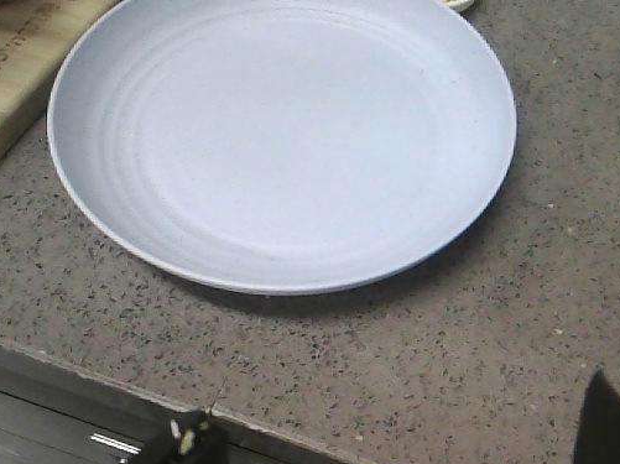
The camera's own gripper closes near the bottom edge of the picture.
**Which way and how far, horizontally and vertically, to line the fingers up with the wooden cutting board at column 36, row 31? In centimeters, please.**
left by 19.6, up by 8.2

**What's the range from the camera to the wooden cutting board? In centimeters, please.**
33.5

